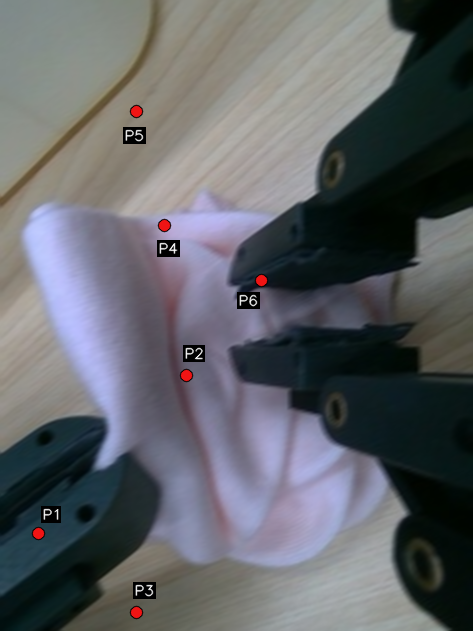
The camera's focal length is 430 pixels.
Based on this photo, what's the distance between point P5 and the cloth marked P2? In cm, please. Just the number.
11.3
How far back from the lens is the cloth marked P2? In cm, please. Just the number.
9.5
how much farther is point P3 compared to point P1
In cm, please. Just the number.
6.2
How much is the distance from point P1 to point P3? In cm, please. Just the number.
8.6
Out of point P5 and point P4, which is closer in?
point P4
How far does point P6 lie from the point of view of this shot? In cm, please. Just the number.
8.4
